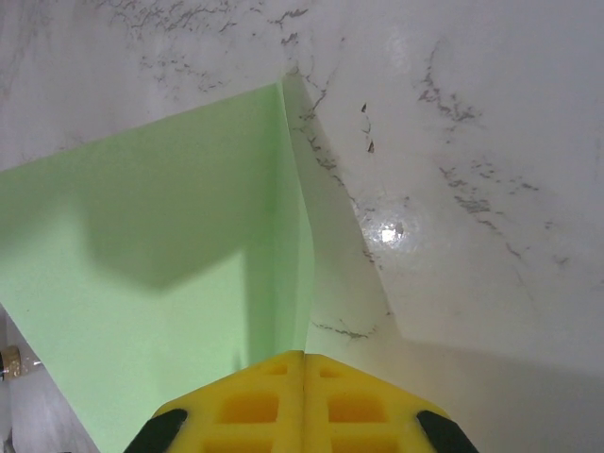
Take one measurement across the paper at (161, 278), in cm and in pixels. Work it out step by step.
True size ≈ 8.6 cm
Endpoints: (18, 326), (310, 229)
Size in pixels = √((310 − 18)² + (326 − 229)²) = 308 px
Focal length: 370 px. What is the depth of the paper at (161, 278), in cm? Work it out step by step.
Depth = focal length × true size ÷ size in pixels = 370 × 8.6 ÷ 308 = 10.3 cm
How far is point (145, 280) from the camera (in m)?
0.111
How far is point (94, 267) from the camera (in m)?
0.104
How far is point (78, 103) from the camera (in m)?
0.245
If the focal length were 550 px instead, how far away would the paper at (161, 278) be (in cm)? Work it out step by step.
Depth = focal length × true size ÷ size in pixels = 550 × 8.6 ÷ 308 = 15.4 cm
